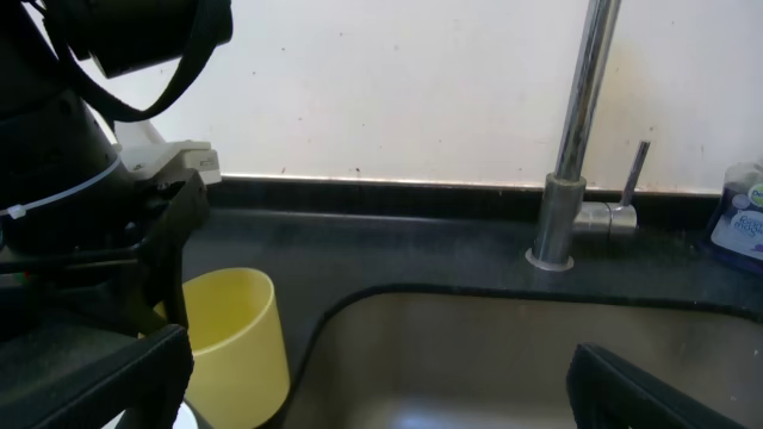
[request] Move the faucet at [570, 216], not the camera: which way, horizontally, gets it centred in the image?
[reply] Left
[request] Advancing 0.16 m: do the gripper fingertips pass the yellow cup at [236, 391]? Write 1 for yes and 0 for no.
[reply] 1
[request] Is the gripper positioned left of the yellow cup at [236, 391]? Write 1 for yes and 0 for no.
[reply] 0
